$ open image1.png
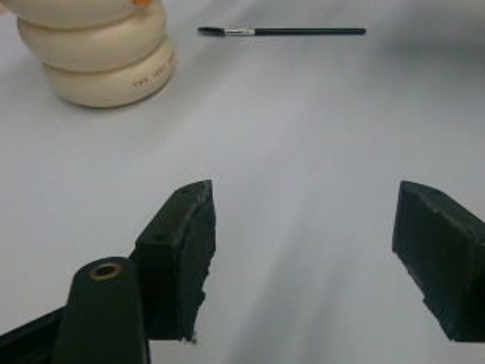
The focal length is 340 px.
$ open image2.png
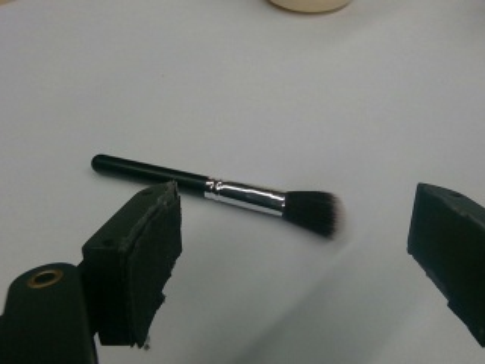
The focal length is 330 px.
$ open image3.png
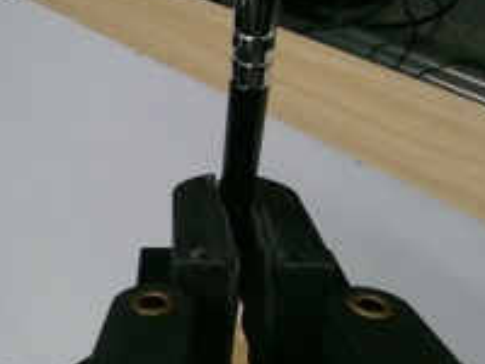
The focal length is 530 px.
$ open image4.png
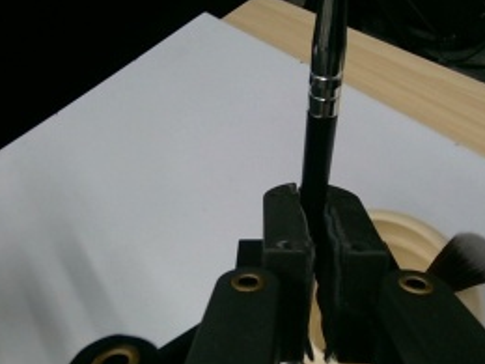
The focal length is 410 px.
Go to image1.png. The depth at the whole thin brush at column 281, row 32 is 343 mm.
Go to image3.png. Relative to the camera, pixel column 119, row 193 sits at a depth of 348 mm.
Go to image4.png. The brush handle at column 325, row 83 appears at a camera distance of 82 mm.
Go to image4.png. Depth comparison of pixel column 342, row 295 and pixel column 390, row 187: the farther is pixel column 390, row 187.
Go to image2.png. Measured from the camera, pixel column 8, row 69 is 279 mm away.
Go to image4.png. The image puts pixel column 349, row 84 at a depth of 455 mm.
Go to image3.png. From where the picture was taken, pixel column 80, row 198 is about 350 mm away.
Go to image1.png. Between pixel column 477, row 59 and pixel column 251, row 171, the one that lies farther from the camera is pixel column 477, row 59.
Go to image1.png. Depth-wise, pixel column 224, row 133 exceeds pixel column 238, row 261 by 63 mm.
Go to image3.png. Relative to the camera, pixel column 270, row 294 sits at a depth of 79 mm.
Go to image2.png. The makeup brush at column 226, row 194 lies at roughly 191 mm from the camera.
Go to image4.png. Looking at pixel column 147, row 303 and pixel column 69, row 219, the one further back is pixel column 69, row 219.
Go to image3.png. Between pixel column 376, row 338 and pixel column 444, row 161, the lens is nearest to pixel column 376, row 338.
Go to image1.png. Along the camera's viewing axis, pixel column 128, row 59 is 257 mm out.
